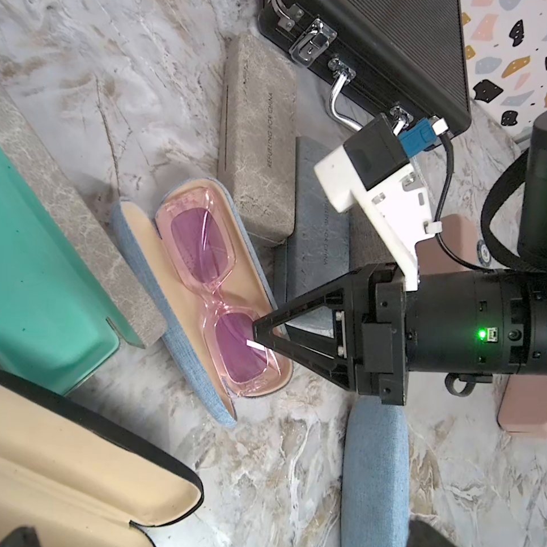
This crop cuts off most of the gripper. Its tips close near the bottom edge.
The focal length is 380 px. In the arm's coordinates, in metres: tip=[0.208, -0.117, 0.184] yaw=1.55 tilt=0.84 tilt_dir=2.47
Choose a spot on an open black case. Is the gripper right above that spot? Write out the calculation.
Open black case: at (25, 490)
Spot straight below the gripper: (65, 454)
Error right in the image ≈ -0.021 m
Error up in the image ≈ -0.017 m
Image right, in the arm's axes = (cos(yaw), sin(yaw)) = (cos(1.55), sin(1.55)) = (0.021, 1.000)
Image up, in the arm's axes = (-sin(yaw), cos(yaw)) = (-1.000, 0.021)
Move = error right × image right + error up × image up = -0.021 × (0.021, 1.000) + (-0.017) × (-1.000, 0.021) = (0.017, -0.021) m
Target = tip + move = (0.208, -0.117) + (0.017, -0.021) = (0.225, -0.138) m
Distance to move = √(0.017² + (-0.021)²) = 0.027 m
Lined up (within 0.02 m)? 0.027 ≥ 0.02, so no
